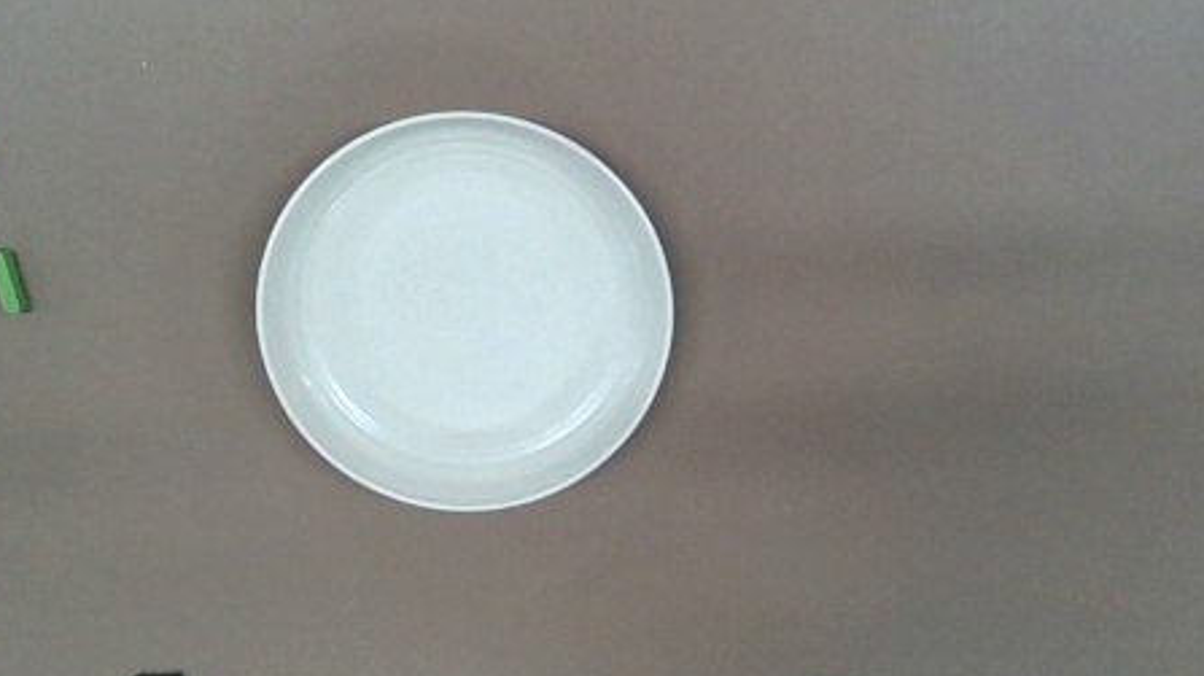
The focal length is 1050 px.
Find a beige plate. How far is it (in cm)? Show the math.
Location: (467, 313)
Edges: (257, 311), (674, 311)
Size in the image = 674 - 257 = 417 px
Actual size ~ 20.0 cm
Distance from the camera = focal length * actual size / size in the image = 1050 * 20.0 / 417 = 50.4 cm
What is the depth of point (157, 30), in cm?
48.1
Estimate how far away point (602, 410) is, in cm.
53.0
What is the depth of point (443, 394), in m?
0.530
